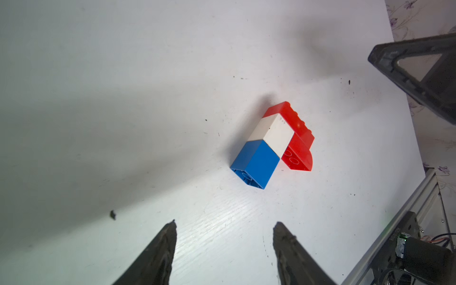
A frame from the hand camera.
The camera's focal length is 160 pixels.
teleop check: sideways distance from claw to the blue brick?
right 0.031 meters

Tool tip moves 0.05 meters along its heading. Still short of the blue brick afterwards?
yes

